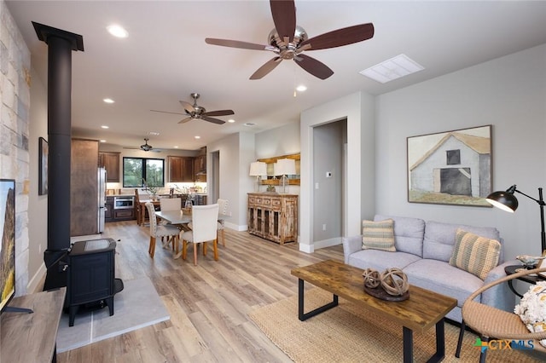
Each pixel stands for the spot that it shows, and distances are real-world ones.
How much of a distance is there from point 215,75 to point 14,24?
1773 mm

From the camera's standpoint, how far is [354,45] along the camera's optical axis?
2.44 metres

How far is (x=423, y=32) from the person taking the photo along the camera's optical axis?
87.7 inches

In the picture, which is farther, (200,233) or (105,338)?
(200,233)

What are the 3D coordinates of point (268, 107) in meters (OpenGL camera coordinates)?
(-0.08, 1.33, -4.49)

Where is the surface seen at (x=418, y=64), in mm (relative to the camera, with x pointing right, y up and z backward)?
(1650, 1330, -2826)

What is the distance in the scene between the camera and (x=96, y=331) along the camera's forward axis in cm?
215

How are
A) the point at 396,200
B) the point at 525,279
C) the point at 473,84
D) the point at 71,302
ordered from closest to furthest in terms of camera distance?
the point at 525,279 → the point at 71,302 → the point at 473,84 → the point at 396,200

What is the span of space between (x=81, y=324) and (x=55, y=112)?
193 cm

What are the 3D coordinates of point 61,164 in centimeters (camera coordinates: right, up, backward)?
(-189, 15, -223)

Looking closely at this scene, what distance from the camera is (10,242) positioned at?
1.60 m

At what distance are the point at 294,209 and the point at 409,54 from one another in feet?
11.3

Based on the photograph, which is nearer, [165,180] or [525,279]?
[525,279]

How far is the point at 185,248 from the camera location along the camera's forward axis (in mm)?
4090

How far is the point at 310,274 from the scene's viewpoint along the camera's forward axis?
226cm

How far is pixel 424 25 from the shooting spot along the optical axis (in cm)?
212

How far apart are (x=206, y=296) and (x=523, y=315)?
270cm

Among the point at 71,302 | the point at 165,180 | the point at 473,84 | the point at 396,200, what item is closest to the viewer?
the point at 71,302

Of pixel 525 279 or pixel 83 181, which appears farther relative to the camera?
pixel 83 181

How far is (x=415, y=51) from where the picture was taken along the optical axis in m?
2.55

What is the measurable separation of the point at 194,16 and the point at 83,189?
5304 millimetres

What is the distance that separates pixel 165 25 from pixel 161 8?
0.76 feet

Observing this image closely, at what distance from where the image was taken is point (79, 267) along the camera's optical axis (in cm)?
223
